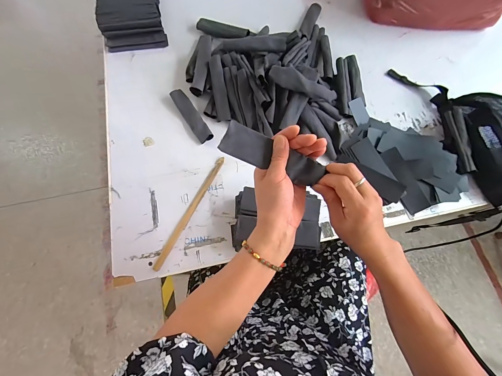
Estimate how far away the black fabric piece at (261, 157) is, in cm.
33.4
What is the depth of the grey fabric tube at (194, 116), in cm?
58.9
